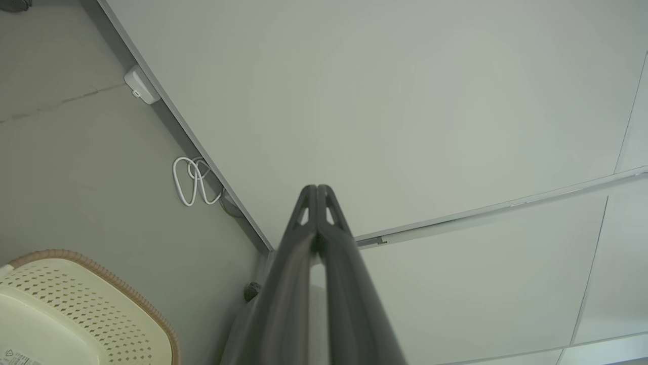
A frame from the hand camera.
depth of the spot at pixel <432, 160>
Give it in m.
approx. 0.728 m
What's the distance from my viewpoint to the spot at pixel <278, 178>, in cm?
approx. 78.5 cm
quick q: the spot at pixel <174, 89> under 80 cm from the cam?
yes
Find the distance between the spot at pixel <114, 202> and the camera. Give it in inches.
approx. 20.4 in
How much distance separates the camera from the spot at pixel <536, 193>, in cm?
approx. 76.9 cm
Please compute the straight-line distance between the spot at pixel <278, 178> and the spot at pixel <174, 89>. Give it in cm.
approx. 37.4 cm
